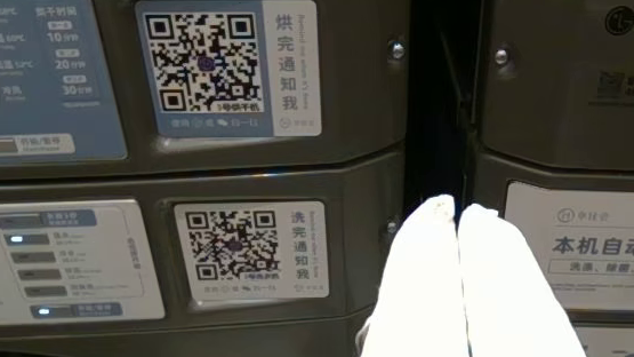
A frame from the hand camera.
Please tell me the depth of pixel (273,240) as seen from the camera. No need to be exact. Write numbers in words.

Fifty-two centimetres

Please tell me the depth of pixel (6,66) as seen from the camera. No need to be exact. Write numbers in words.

Forty-five centimetres

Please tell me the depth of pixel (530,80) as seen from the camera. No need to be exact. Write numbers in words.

Forty-five centimetres

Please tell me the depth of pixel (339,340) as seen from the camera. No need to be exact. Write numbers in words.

Fifty-eight centimetres

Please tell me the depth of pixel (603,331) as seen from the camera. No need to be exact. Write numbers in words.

Fifty-four centimetres

